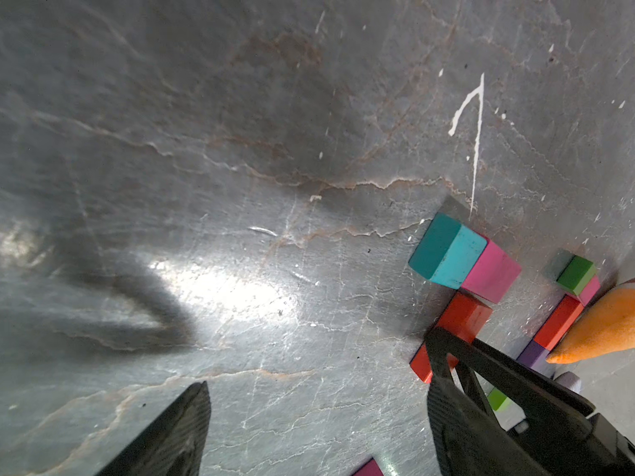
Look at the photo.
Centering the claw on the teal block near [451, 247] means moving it 6 cm to the right and 3 cm up.
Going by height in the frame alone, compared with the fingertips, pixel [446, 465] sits lower.
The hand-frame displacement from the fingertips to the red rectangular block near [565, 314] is 27 cm to the right, 12 cm down and 18 cm forward.
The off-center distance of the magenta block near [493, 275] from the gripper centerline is 10 cm to the right.
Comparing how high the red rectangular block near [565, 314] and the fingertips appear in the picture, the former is higher.
